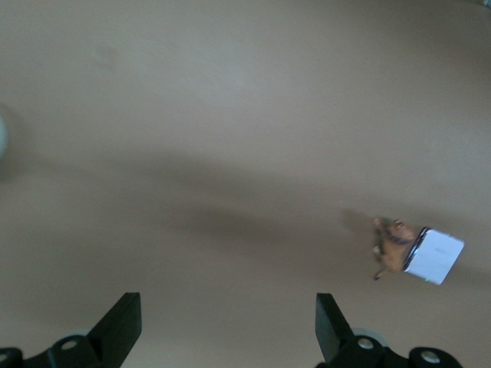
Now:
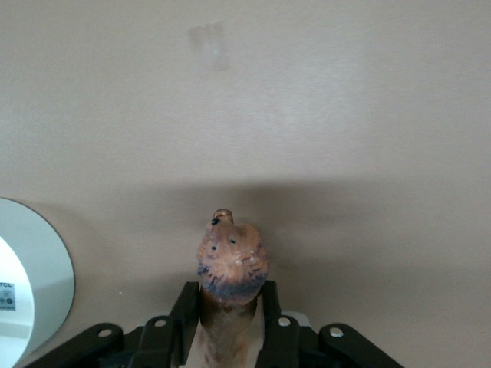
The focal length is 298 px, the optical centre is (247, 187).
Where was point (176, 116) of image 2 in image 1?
[81, 85]
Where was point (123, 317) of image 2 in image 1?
[29, 170]
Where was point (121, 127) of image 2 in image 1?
[52, 80]
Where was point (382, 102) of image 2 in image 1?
[175, 110]
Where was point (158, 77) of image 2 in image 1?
[77, 63]
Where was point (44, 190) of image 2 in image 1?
[0, 95]
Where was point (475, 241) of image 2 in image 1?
[199, 180]
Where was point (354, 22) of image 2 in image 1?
[171, 73]
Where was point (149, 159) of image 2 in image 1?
[63, 99]
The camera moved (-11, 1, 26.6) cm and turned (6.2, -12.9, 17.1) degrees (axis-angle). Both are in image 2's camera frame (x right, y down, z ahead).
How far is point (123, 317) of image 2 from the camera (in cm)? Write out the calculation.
Same point in image 1: (29, 170)
Lens distortion: small
With the camera's turn undone = (29, 170) rotated by (-6.2, 12.9, -17.1) degrees = (125, 250)
Parallax in y = 250 - 317 = -67 px
Pixels from centre = 250 - 187 = 63 px
Depth = (focal length × move down - pixels from centre × move ahead) / parallax = (298 × 1 - 63 × 26.6) / (-67) = (298 - 1675.8) / (-67) = -1377.8 / (-67) = 20.6 cm
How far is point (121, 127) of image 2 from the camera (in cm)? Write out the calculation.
Same point in image 1: (52, 80)
Lens distortion: small
With the camera's turn undone = (52, 80) rotated by (-6.2, 12.9, -17.1) degrees = (124, 169)
Parallax in y = 169 - 127 = 42 px
Pixels from centre = 169 - 187 = -18 px
Depth = (focal length × move down - pixels from centre × move ahead) / parallax = (298 × 1 - (-18) × 26.6) / 42 = (298 - (-478.8)) / 42 = 776.8 / 42 = 18.5 cm
